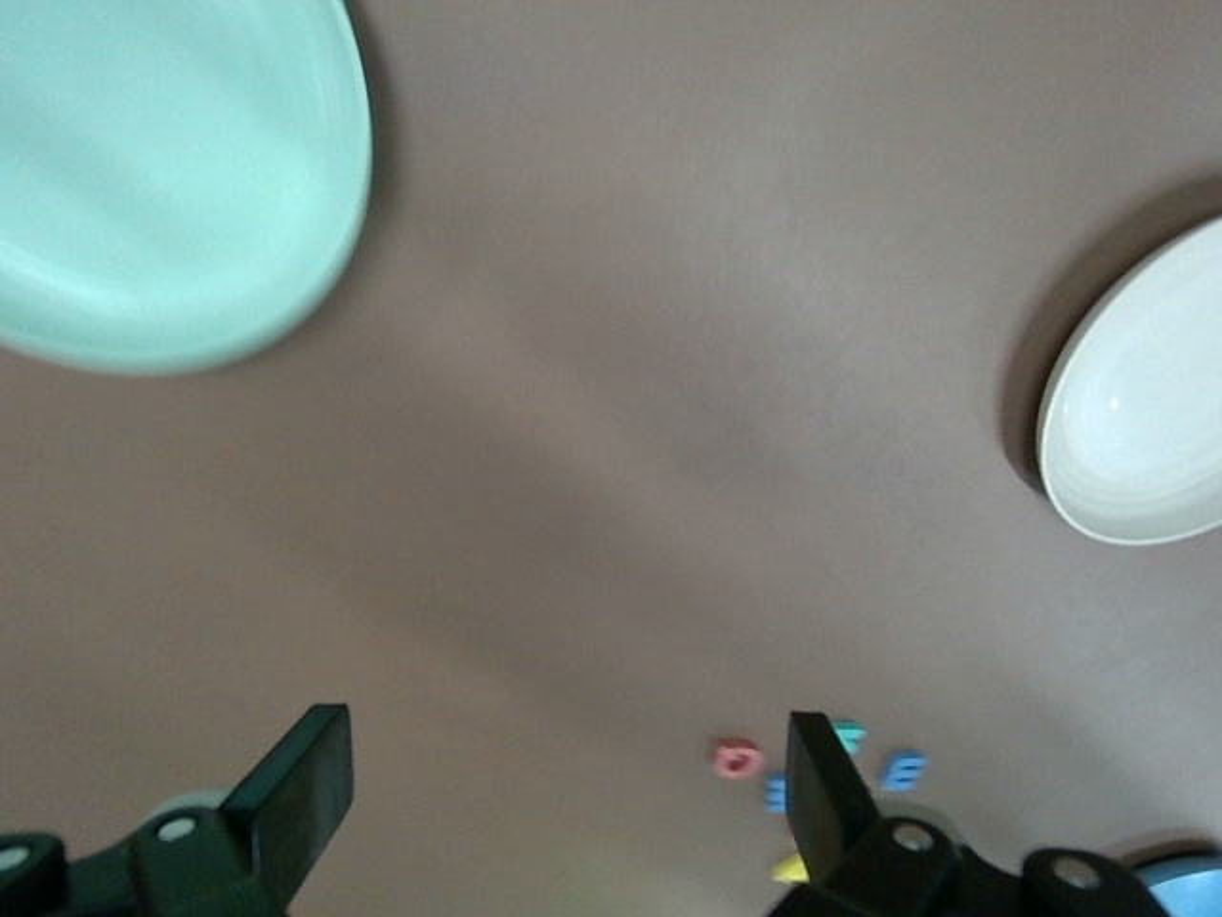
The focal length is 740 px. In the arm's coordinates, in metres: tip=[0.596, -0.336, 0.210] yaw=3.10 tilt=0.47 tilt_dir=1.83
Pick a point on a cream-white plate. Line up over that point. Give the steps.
Cream-white plate: pixel (1131, 415)
Going straight down, the gripper lands at: (524, 367)
Error right in the picture ≈ 0.340 m
Error up in the picture ≈ -0.056 m
Picture right, in the arm's axes = (cos(yaw), sin(yaw)) = (cos(3.10), sin(3.10)) = (-0.999, 0.042)
Picture up, in the arm's axes = (-sin(yaw), cos(yaw)) = (-0.042, -0.999)
Move = error right × picture right + error up × picture up = 0.340 × (-0.999, 0.042) + (-0.056) × (-0.042, -0.999) = (-0.337, 0.070) m
Target = tip + move = (0.596, -0.336) + (-0.337, 0.070) = (0.259, -0.266) m
Distance to move = √((-0.337)² + 0.070²) = 0.344 m
Lined up before the move (within 0.02 m)? 0.344 ≥ 0.02, so no
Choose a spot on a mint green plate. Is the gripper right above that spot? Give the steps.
Mint green plate: pixel (188, 144)
Going straight down, the gripper lands at: (524, 367)
Error right in the picture ≈ -0.121 m
Error up in the picture ≈ 0.102 m
Picture right, in the arm's axes = (cos(yaw), sin(yaw)) = (cos(3.10), sin(3.10)) = (-0.999, 0.042)
Picture up, in the arm's axes = (-sin(yaw), cos(yaw)) = (-0.042, -0.999)
Move = error right × picture right + error up × picture up = -0.121 × (-0.999, 0.042) + 0.102 × (-0.042, -0.999) = (0.117, -0.107) m
Target = tip + move = (0.596, -0.336) + (0.117, -0.107) = (0.713, -0.443) m
Distance to move = √(0.117² + (-0.107)²) = 0.159 m
Lined up (within 0.02 m)? 0.159 ≥ 0.02, so no
